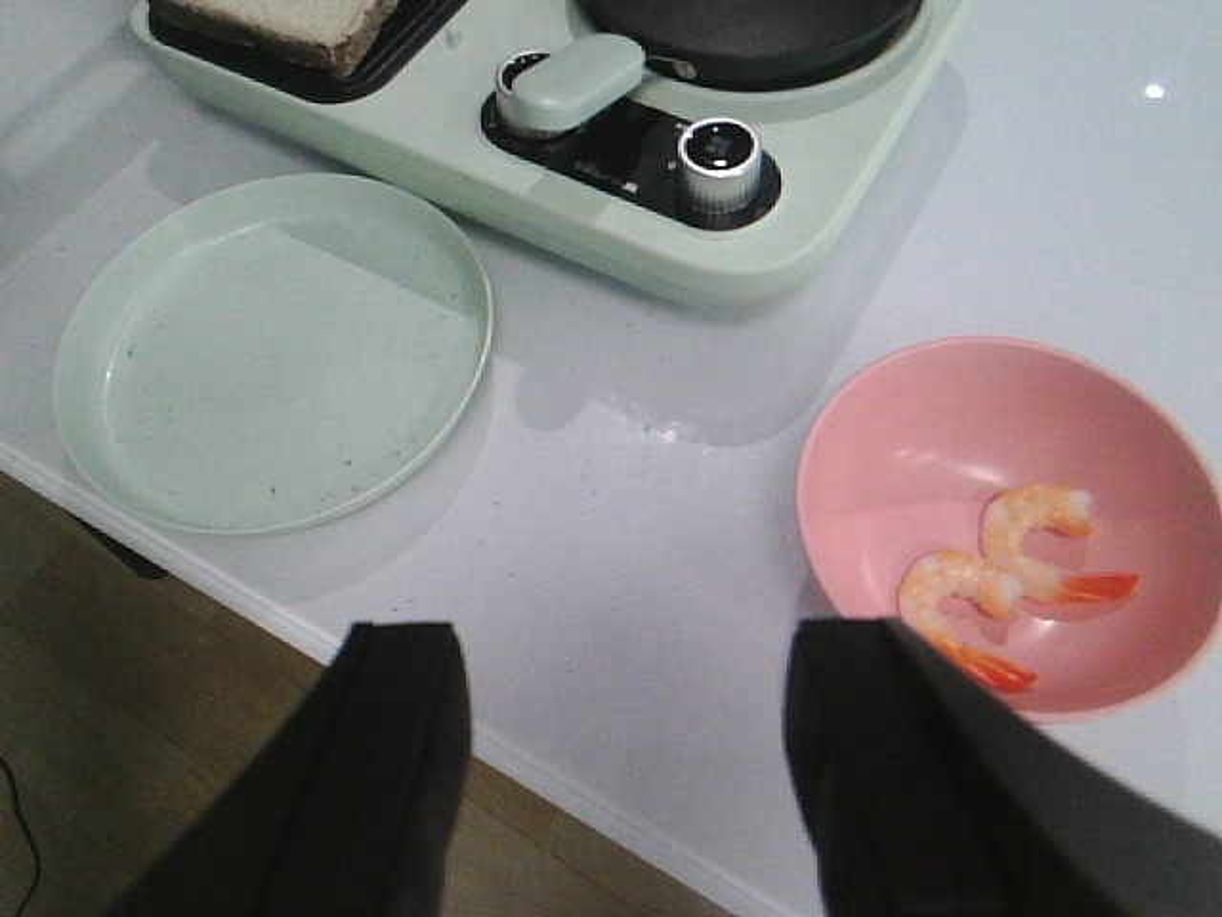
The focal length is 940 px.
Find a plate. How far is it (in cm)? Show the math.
Position in the image: (277, 352)
Edges: (62, 441), (482, 272)
Apparent size = √((482 − 62)² + (441 − 272)²) = 453 px
Physical size ≈ 18.4 cm
Distance from the camera = focal length × physical size ÷ apparent size = 940 × 18.4 ÷ 453 = 38.2 cm
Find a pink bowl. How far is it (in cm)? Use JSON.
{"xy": [951, 421], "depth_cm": 35.2}
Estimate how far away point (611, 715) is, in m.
0.34
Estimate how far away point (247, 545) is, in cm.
37.6
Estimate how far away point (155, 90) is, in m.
0.51
